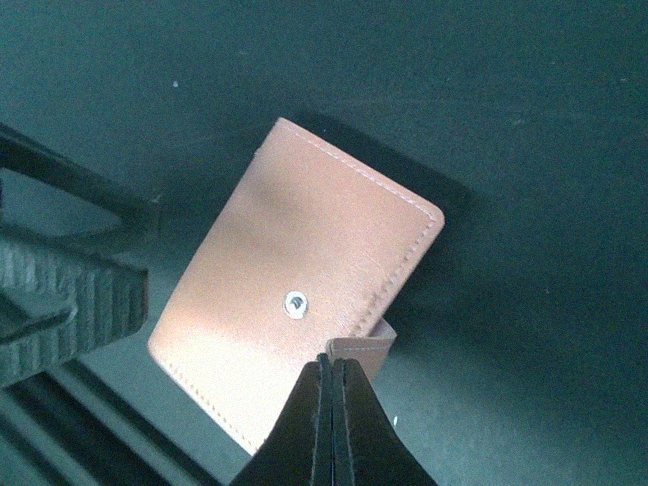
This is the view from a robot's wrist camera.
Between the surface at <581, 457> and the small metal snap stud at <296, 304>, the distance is 4.3 in.
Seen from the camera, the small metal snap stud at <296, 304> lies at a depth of 5.2 in.
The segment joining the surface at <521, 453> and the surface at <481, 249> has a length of 2.8 in.
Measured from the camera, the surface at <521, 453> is 5.4 in away.
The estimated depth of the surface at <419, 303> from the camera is 5.8 in.
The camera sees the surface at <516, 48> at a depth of 5.6 in.
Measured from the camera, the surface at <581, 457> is 5.2 in away.
